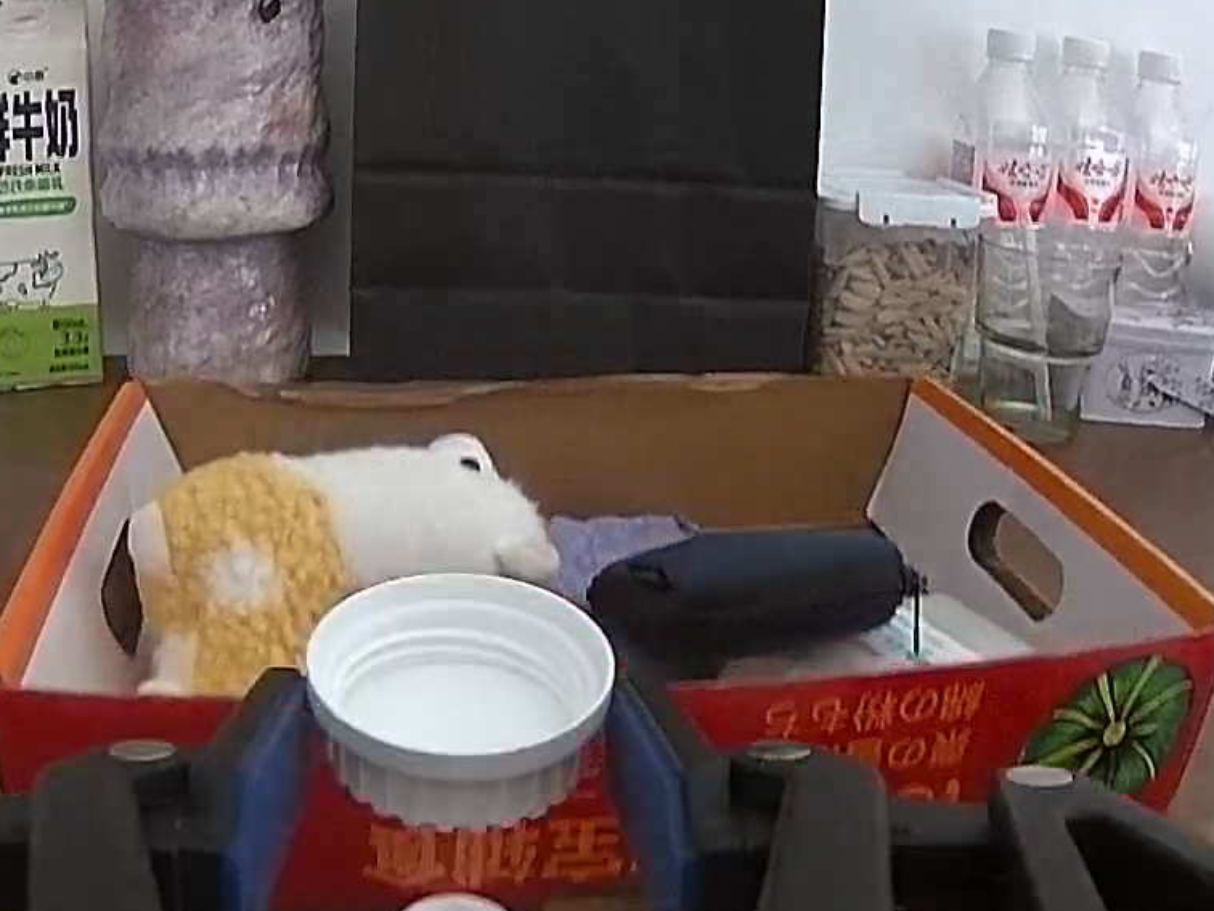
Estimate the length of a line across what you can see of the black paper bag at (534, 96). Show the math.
Real size ≈ 24.7 cm
Opposite edges: (357, 92), (818, 105)
Size in pixels = √((818 - 357)² + (105 - 92)²) = 461 px
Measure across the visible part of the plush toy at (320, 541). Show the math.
Real size ≈ 10.9 cm
Opposite edges: (143, 608), (499, 475)
Size in pixels = √((499 - 143)² + (608 - 475)²) = 380 px
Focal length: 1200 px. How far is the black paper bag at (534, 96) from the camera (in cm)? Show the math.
Depth = focal length × real size / size in pixels = 1200 × 24.7 / 461 = 64.3 cm
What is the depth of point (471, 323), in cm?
65.7
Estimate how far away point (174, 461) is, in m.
0.469
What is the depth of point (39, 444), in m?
0.596
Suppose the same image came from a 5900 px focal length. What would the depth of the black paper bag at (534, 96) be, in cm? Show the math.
Depth = focal length × real size / size in pixels = 5900 × 24.7 / 461 = 316.1 cm
